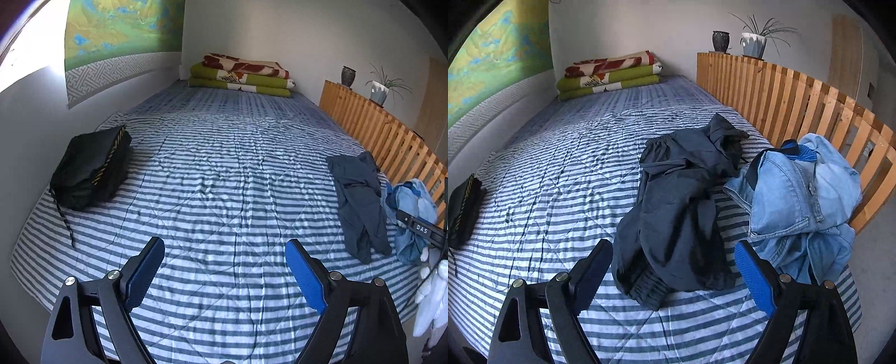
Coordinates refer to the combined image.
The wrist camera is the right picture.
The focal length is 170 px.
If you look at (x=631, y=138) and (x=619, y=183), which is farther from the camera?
(x=631, y=138)

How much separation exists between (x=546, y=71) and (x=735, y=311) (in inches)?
77.05

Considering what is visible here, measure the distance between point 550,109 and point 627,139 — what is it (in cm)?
107.6

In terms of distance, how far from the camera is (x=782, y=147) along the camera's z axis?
29.9 cm

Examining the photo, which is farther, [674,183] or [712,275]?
[674,183]

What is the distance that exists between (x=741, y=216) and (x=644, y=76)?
4.070 feet

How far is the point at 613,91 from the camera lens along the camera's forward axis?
108.8cm

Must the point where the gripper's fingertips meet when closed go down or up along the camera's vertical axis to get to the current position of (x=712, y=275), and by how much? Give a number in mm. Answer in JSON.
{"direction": "down", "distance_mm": 70}

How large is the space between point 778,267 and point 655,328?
0.648 ft

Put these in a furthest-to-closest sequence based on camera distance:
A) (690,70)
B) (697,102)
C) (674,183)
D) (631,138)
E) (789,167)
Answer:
(690,70) → (697,102) → (631,138) → (674,183) → (789,167)

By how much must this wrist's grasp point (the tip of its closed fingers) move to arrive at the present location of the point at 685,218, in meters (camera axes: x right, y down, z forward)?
(0.018, -0.002, 0.103)

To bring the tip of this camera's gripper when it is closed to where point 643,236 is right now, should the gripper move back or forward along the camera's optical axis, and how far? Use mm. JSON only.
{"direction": "forward", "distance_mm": 100}

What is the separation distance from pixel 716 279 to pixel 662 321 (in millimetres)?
92

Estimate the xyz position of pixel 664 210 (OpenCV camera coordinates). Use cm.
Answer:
(-1.1, 2.5, 24.6)

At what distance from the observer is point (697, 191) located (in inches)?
10.20

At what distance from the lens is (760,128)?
1.842ft

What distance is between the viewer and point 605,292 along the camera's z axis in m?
0.213

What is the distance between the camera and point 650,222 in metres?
0.241

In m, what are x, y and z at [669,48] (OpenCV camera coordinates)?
(-0.025, -1.348, 1.221)

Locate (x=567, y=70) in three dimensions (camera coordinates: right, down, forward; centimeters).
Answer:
(-80.3, -93.7, 91.5)

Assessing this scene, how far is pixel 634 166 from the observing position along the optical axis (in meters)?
0.408

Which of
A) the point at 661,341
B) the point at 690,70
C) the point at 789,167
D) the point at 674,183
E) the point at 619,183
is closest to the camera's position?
the point at 661,341

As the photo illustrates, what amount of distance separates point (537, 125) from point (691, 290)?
115.1cm

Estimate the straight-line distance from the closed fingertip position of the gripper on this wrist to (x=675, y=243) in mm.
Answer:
90

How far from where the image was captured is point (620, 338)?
0.165 meters

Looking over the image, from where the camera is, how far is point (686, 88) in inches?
39.45

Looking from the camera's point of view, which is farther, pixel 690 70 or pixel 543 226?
pixel 690 70
